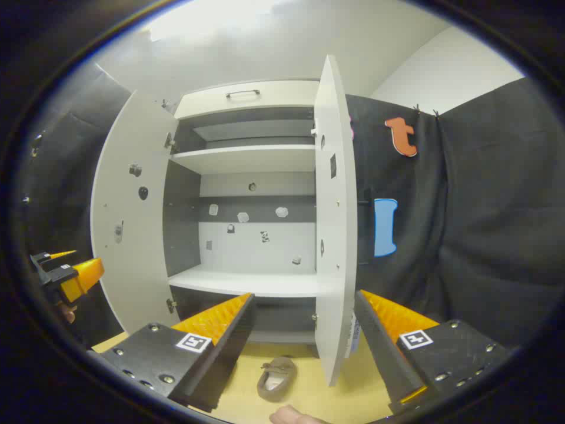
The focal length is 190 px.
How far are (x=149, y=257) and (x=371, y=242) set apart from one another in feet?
2.985

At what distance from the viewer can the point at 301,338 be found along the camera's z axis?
1.501 ft

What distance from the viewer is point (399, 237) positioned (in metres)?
0.836

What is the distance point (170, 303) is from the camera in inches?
18.93

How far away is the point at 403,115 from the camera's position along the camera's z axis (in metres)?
0.842

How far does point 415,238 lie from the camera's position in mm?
807

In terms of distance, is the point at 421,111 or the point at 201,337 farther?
the point at 421,111

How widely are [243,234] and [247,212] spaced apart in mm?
104

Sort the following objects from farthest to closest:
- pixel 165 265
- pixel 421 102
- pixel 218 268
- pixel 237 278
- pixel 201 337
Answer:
pixel 421 102
pixel 218 268
pixel 237 278
pixel 165 265
pixel 201 337

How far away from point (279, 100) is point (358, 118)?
1.807ft

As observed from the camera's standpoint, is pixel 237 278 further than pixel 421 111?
No

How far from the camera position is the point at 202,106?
20.61 inches

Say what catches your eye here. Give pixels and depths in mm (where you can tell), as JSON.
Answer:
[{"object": "brown shoe", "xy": [277, 378]}, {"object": "cabinet", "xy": [246, 159], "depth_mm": 614}]

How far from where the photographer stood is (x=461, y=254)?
64.7cm

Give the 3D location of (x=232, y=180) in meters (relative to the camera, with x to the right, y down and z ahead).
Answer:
(-0.214, -0.152, 0.778)

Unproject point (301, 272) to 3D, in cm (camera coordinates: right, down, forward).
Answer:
(7.7, 28.9, 75.6)

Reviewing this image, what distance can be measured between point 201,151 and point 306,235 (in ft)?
1.772

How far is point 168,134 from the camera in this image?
49.2 cm
